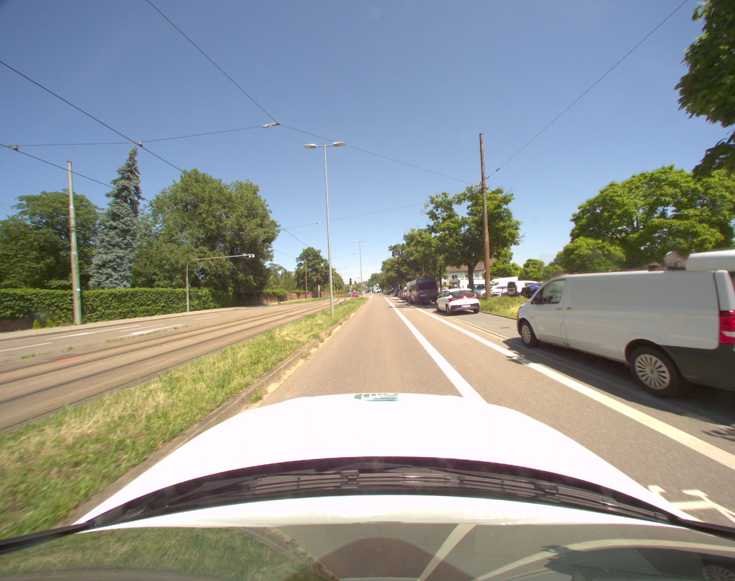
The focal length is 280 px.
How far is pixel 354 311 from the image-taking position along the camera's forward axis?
19796mm

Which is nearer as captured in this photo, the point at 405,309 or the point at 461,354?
the point at 461,354

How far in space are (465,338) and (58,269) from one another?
36.3m

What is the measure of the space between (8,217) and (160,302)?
46.5 feet

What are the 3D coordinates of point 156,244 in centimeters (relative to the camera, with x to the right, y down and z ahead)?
(-2436, -497, 3099)

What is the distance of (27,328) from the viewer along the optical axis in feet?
52.0

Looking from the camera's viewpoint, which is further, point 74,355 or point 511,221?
point 511,221

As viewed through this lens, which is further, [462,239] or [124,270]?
[124,270]

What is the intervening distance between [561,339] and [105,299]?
27753 mm

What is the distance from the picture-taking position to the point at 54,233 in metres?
24.1

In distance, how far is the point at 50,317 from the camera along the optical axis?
55.4 ft

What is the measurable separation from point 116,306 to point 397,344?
24.3 m

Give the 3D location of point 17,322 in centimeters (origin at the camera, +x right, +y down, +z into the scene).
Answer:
(-1996, 184, 1545)

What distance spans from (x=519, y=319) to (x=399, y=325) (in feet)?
17.6

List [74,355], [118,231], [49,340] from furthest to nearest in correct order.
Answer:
[118,231] > [49,340] > [74,355]

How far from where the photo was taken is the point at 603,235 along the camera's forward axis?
3403cm

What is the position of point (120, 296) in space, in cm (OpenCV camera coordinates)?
(-1964, 54, 2138)

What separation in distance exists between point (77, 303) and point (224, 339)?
15.7 m

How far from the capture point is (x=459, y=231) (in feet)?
68.0

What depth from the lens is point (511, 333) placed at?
8911 millimetres

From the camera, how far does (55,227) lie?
25.0 metres

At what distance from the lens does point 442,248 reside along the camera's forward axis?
20.7 meters

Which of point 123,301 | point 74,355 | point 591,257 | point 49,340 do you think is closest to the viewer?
point 74,355
